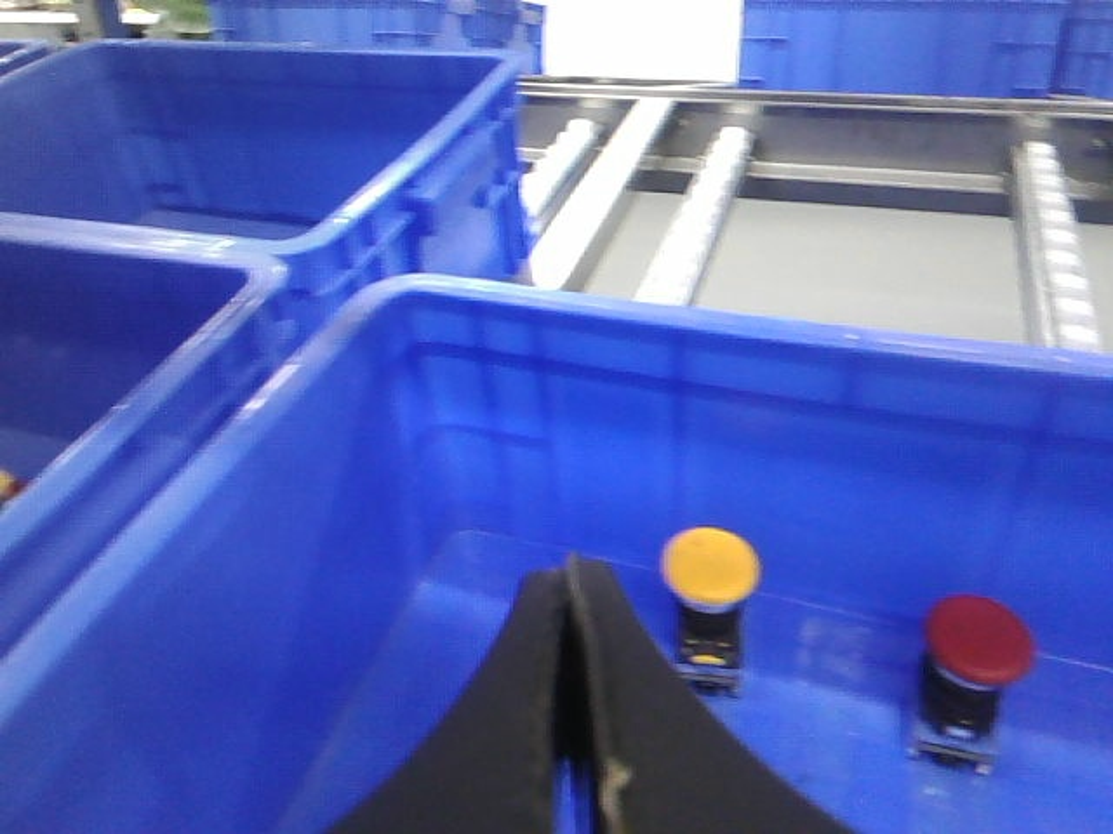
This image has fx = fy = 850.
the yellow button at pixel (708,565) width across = 1.5 inches.
